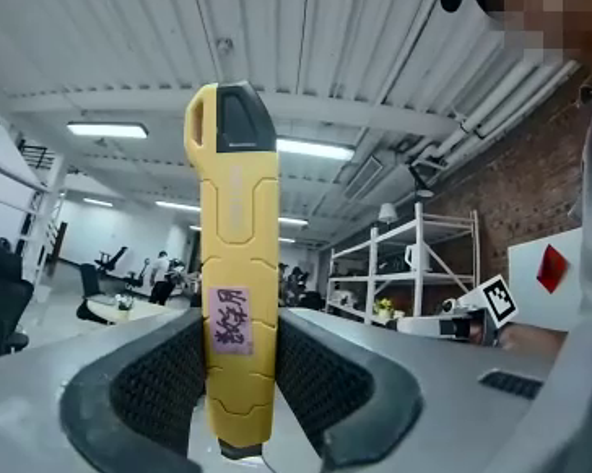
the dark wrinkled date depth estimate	No dark wrinkled date in this image
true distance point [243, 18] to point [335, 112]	3.8 ft
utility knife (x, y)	[235, 247]
